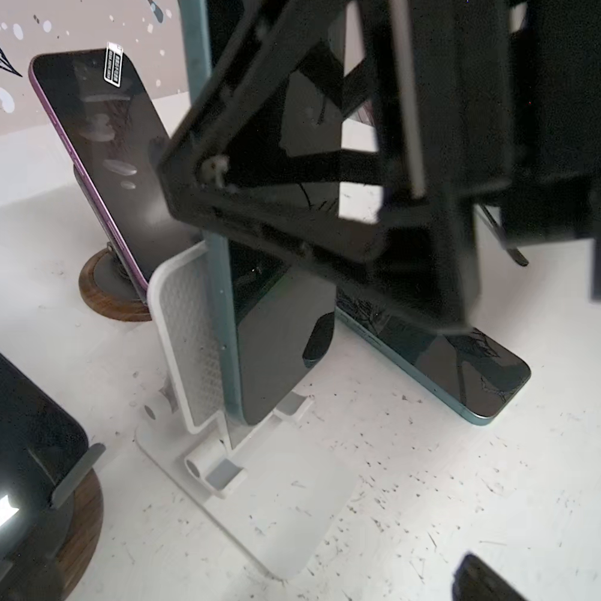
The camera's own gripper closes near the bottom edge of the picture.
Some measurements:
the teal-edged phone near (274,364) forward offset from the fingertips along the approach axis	2.7 inches
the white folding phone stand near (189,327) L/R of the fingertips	Left
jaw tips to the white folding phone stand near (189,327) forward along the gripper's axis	2.5 inches
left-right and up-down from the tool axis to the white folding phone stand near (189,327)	Left by 0.8 inches, then up by 1.2 inches
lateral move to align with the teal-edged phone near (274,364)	Right by 0.3 inches
